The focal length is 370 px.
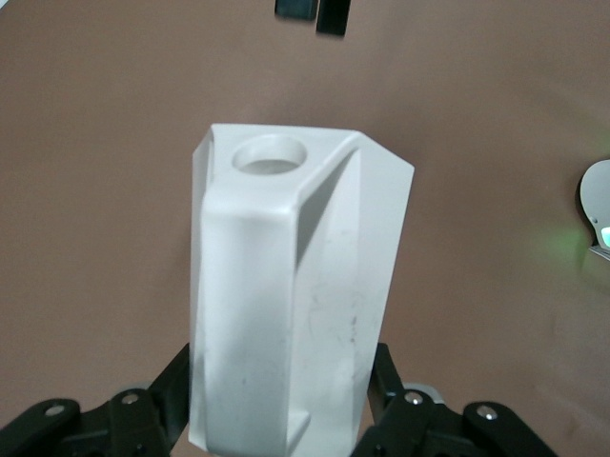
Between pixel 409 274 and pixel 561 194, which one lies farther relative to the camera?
pixel 561 194

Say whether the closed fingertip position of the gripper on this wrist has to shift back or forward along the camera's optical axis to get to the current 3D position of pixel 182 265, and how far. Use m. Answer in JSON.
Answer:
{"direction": "forward", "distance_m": 0.340}

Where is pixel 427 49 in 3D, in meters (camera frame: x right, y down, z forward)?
(0.206, -0.317, 0.633)

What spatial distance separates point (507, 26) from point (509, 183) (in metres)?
0.306

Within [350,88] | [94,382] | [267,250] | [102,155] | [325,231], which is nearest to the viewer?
[267,250]

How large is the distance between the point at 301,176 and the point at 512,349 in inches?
22.25

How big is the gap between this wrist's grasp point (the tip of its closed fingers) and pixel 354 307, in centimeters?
4.7

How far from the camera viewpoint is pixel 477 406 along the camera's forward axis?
0.348 ft

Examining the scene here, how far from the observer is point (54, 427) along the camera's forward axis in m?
0.095

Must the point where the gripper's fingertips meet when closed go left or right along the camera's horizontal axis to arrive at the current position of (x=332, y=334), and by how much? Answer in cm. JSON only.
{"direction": "right", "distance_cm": 2.0}

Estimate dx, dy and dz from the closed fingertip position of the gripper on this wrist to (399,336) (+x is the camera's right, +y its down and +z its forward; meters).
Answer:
(0.142, 0.087, 0.363)

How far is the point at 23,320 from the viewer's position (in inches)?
18.25

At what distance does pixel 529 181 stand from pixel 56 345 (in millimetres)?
738

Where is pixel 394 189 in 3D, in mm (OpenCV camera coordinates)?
(36, -18, 153)

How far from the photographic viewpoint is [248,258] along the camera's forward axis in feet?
0.352

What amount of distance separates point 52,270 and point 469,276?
0.586 meters

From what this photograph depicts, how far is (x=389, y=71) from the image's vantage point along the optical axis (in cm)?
61.2

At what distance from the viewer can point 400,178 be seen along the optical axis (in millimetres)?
156

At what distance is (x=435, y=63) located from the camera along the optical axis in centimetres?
63.0

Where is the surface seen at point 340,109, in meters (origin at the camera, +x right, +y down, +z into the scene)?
(0.052, -0.196, 0.586)

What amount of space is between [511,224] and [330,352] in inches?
21.67

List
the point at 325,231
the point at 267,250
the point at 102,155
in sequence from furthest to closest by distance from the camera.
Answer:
the point at 102,155 → the point at 325,231 → the point at 267,250

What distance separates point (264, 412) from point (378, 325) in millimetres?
62

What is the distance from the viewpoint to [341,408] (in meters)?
0.151

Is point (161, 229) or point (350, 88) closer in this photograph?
point (161, 229)

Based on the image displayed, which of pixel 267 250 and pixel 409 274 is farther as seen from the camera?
pixel 409 274

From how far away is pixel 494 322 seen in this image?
553mm
